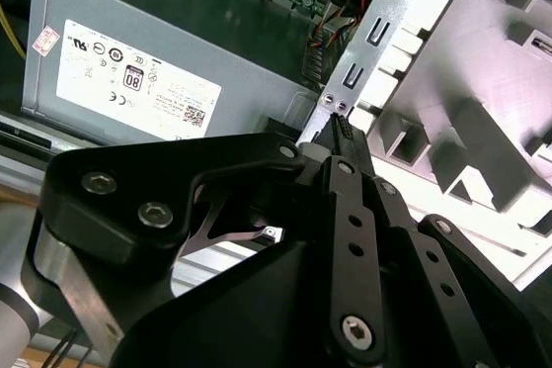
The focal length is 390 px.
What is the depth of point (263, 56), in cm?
20.3
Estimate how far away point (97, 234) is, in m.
0.071
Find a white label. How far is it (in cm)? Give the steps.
Location: (108, 77)
Endpoints: (62, 57), (209, 119)
Span in pixels = sqrt((209 - 62)^2 + (119 - 57)^2) = 160 px
Real span: about 7.7 cm
Distance from the camera = focal length * real span / span in pixels = 390 * 7.7 / 160 = 18.8 cm
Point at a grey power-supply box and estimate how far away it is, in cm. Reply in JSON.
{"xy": [149, 49], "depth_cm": 18.8}
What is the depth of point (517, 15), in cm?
31.5
